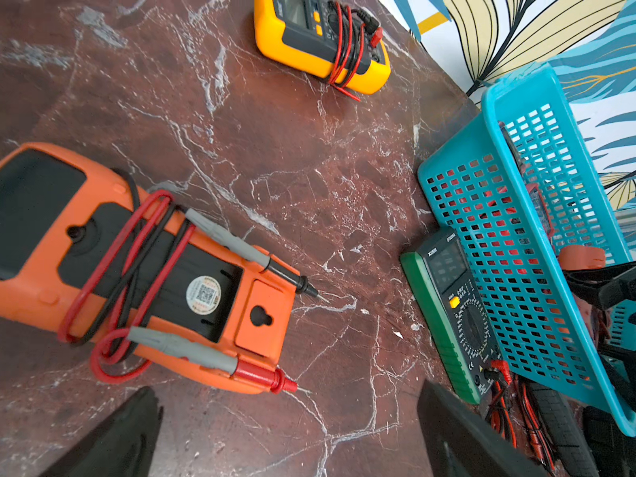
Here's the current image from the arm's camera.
If the gripper has to get closer to the orange multimeter at [16, 248], which way should it move vertically in the image, down or up?

Up.

left or right: the orange multimeter at [16, 248] position relative to gripper in the image?

Left.

Which side of the image would the orange multimeter at [16, 248] move toward on its way to the basket at [475, 191], the left or the right?

Right.

